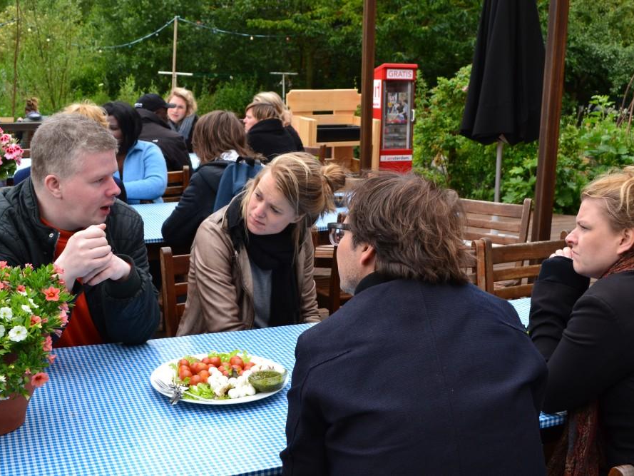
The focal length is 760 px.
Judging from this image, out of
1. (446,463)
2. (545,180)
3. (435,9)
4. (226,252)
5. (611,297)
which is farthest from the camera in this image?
(435,9)

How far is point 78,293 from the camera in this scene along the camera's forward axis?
86.5 inches

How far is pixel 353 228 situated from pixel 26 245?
1.25 meters

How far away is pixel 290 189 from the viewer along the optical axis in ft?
9.49

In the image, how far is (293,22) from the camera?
22493mm

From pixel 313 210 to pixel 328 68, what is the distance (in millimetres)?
21612

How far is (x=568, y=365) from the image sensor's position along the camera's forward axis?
78.2 inches

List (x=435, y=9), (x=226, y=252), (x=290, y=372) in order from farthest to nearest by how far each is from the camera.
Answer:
(x=435, y=9), (x=226, y=252), (x=290, y=372)

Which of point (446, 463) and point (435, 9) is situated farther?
point (435, 9)

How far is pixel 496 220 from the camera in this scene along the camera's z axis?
4894 mm

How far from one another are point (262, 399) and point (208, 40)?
21.9 meters

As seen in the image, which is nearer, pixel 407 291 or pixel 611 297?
pixel 407 291

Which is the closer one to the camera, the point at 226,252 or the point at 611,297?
the point at 611,297

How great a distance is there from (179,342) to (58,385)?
0.49 m

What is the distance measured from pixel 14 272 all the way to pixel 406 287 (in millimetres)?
922

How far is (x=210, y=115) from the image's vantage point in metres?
4.82

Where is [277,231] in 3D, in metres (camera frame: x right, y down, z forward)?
(-0.15, -0.02, 2.97)

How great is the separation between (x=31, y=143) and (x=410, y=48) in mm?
20573

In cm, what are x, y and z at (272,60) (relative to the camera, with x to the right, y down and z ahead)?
(-135, -543, 2333)

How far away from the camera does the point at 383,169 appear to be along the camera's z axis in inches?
71.0

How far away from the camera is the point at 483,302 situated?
5.04 feet

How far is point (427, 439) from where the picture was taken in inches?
54.1

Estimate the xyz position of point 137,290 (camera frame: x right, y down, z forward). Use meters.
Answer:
(-0.56, 0.16, 2.37)
